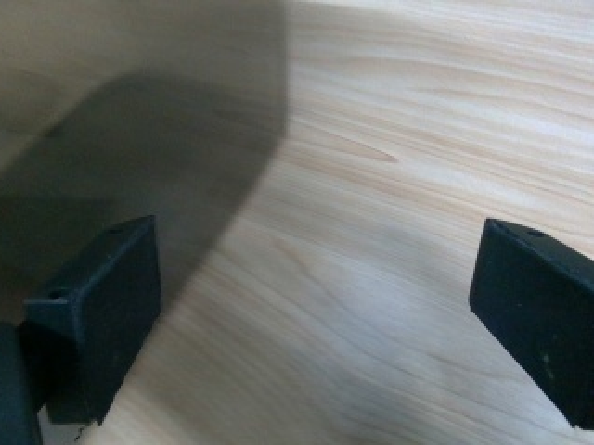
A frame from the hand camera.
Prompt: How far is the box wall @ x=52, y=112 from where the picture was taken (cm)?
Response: 21.6

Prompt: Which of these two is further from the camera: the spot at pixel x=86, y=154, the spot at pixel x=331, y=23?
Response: spot at pixel x=331, y=23

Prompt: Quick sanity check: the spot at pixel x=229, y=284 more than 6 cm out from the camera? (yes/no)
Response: yes

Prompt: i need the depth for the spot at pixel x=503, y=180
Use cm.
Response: 16.3

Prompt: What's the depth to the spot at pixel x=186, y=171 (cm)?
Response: 18.1

